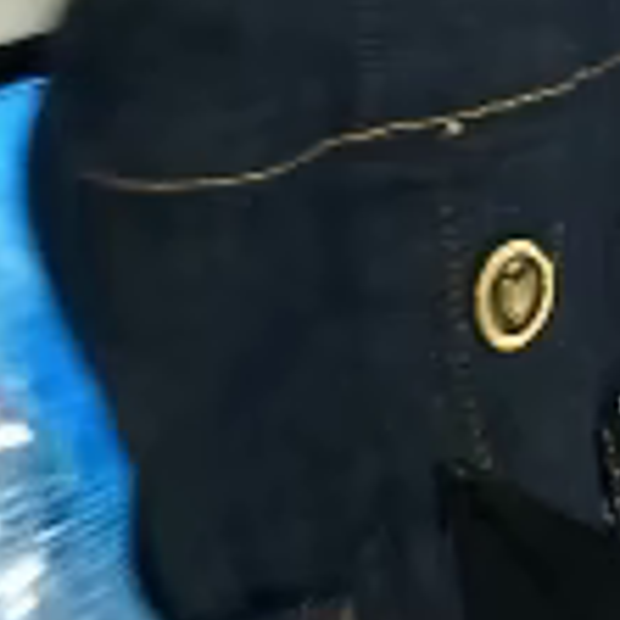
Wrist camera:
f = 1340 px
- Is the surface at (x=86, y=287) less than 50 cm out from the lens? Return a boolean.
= true
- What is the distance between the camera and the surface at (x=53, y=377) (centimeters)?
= 25.2
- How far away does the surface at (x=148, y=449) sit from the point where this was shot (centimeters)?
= 26.1
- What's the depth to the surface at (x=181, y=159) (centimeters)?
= 25.9
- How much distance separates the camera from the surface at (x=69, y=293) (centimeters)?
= 25.3
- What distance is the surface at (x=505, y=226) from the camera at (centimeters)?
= 29.9
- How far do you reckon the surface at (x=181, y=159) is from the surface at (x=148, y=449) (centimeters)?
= 5.7
